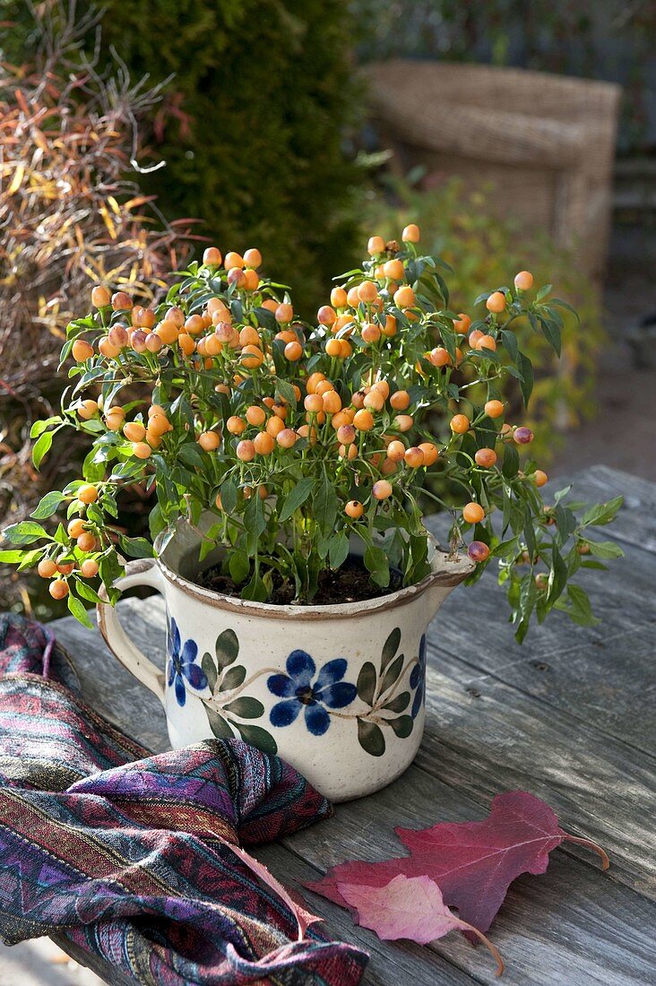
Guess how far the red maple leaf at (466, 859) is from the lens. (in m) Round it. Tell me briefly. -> Close to 1.1 metres.
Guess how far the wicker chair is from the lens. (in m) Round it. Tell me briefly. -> Close to 3.7 metres.
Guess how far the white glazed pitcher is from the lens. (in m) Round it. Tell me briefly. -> Close to 1.1 metres.
